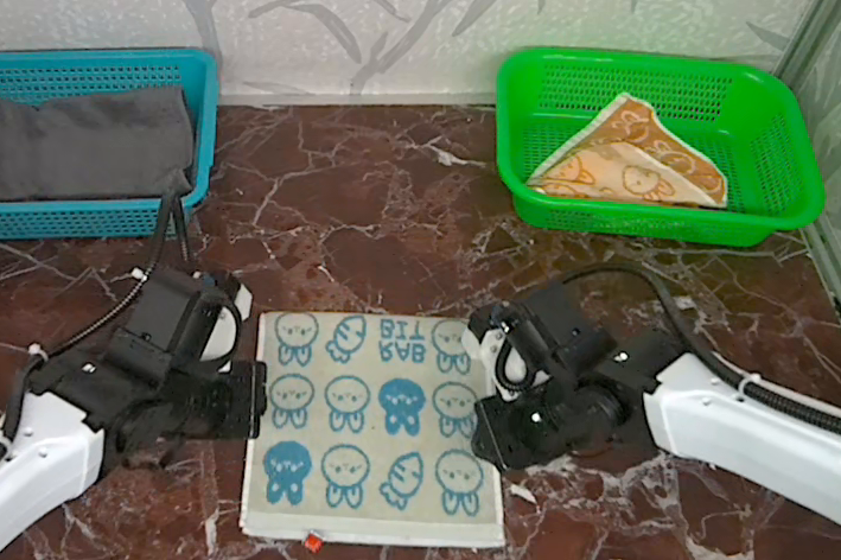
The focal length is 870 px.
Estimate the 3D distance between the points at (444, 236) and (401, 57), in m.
0.28
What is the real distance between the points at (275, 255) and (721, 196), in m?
0.57
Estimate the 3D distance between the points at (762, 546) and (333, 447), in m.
0.43
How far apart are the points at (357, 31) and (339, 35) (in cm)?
2.5
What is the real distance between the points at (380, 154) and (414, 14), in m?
0.20
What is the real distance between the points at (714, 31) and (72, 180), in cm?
89.1
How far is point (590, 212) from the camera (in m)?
1.04
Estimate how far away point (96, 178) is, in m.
1.12
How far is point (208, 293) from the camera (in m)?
0.67
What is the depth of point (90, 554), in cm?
85.0
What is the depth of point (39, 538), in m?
0.86
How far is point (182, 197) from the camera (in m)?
1.00
